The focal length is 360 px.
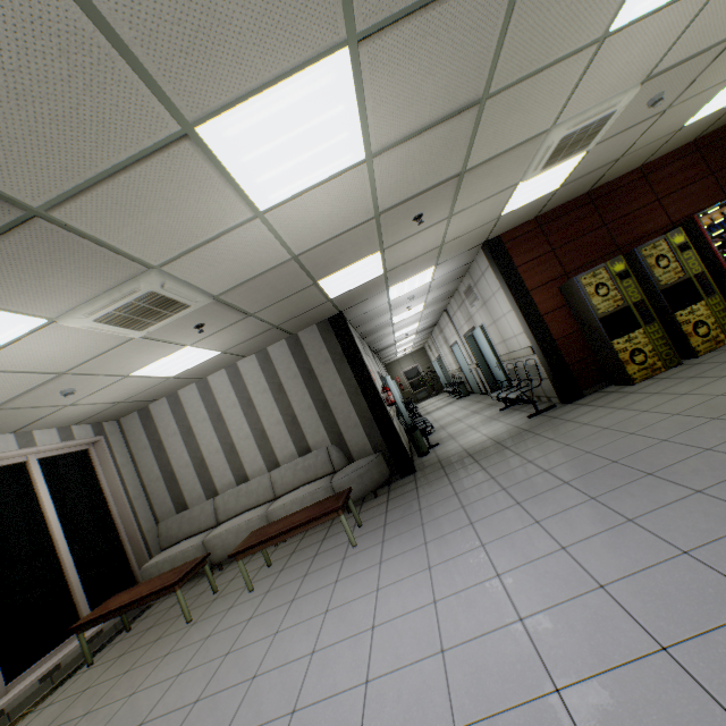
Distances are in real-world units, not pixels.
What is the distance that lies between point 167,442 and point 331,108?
6.88 meters

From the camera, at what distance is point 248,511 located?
6652mm

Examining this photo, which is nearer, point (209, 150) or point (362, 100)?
point (209, 150)

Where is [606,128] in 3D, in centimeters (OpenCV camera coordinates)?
(285, -274, 425)

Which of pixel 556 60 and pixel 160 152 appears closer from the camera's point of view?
pixel 160 152

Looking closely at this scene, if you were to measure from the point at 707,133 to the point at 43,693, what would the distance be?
42.4ft

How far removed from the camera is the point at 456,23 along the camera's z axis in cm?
211

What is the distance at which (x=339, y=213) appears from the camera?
11.6 ft

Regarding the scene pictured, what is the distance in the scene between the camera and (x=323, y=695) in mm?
2242

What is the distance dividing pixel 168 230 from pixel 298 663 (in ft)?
11.0

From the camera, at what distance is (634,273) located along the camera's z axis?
5934mm

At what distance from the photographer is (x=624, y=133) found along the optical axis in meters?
4.77

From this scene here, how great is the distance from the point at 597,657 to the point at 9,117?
359 cm

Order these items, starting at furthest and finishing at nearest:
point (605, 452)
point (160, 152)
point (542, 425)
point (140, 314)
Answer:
point (542, 425), point (605, 452), point (140, 314), point (160, 152)

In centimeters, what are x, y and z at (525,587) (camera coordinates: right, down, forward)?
(106, 146, 237)

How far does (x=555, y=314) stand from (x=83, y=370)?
23.7 ft

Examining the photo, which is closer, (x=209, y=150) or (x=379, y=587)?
(x=209, y=150)

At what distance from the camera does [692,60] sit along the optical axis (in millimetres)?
3738

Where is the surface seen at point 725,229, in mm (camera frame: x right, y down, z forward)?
(6135, -2256, 6145)

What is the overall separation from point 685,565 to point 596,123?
4.32 metres

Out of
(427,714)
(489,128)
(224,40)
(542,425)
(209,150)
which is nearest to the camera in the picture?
(224,40)

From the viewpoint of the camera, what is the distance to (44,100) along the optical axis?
61.9 inches

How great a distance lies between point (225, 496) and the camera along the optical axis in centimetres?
686
